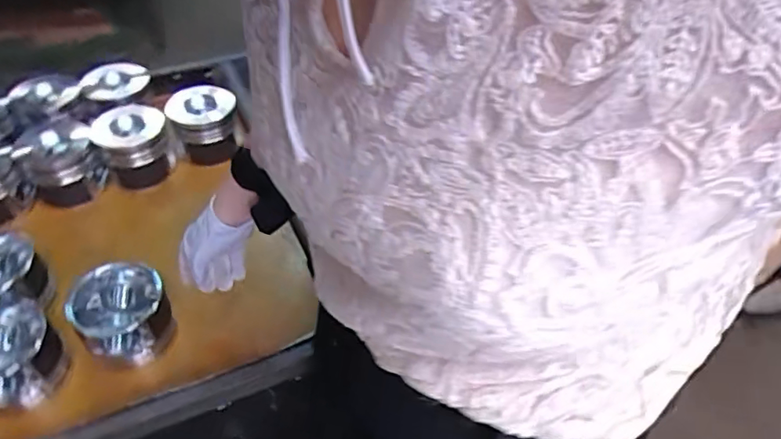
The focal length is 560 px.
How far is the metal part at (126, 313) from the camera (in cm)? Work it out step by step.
Opposite edges: (64, 313), (172, 313)
True size ≈ 14.2 cm
Size in the image = 172 - 64 = 108 px
Distance = focal length × true size / size in the image = 560 × 14.2 / 108 = 73.6 cm
